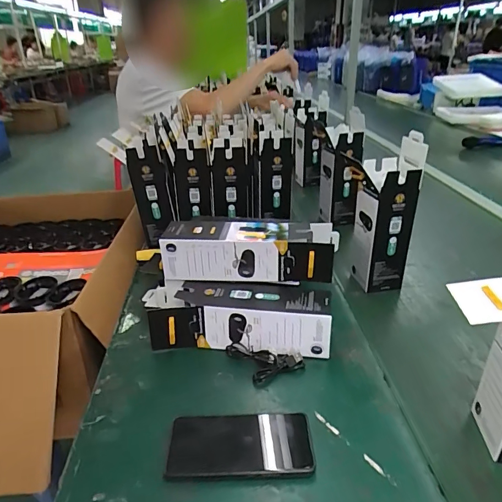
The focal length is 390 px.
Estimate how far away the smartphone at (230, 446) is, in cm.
44.8
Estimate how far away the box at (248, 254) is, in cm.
63.6
